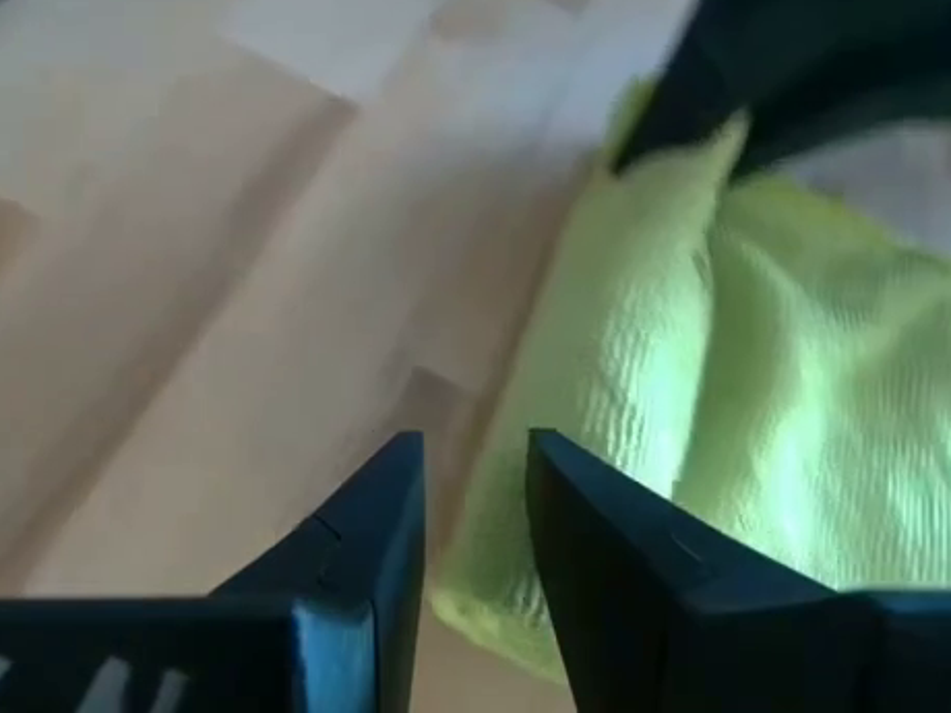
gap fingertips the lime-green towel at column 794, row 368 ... 93 millimeters
